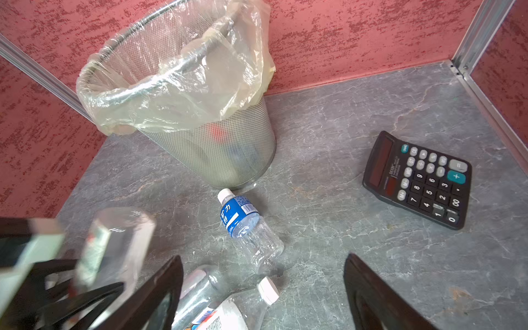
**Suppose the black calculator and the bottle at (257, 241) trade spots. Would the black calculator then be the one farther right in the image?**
No

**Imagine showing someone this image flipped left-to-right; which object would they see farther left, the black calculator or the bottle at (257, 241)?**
The black calculator

